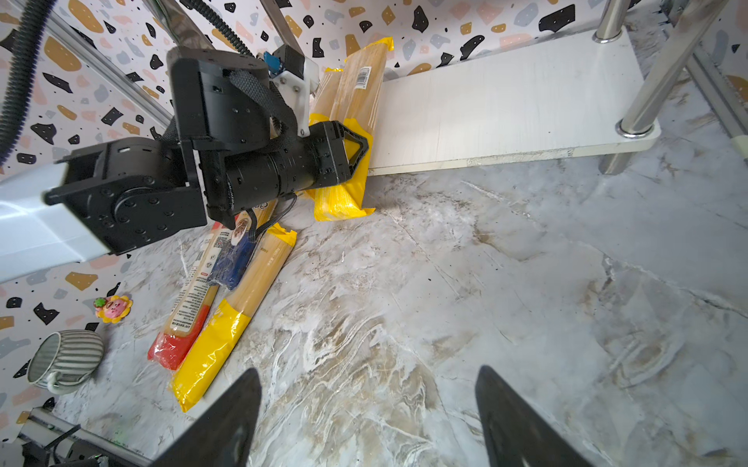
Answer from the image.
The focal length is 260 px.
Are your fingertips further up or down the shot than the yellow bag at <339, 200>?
down
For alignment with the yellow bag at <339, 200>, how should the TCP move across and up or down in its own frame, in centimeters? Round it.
3 cm left; 4 cm down
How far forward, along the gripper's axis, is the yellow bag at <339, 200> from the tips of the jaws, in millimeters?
approximately 268 mm
